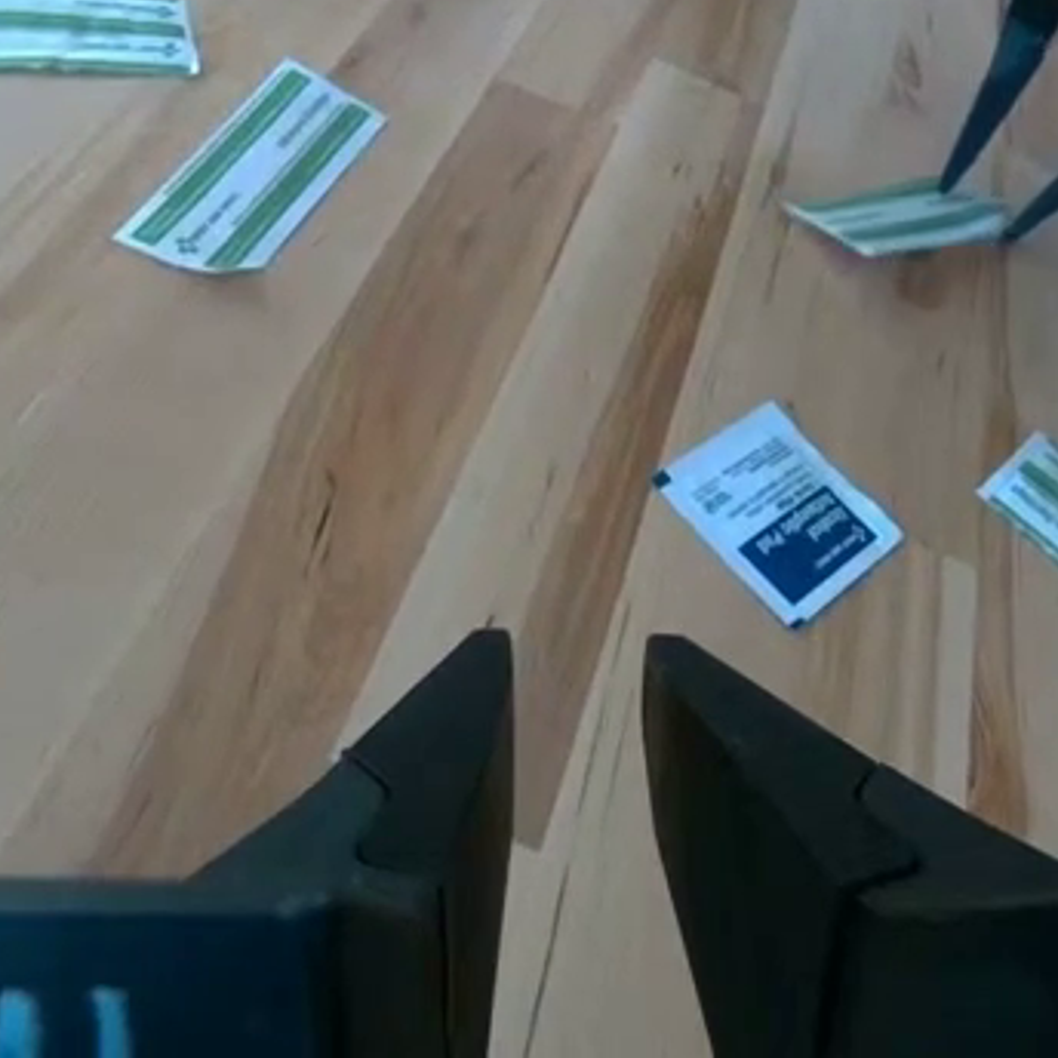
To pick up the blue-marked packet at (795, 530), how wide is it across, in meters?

0.050 m.

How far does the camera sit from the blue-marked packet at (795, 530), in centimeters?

24.9 cm.

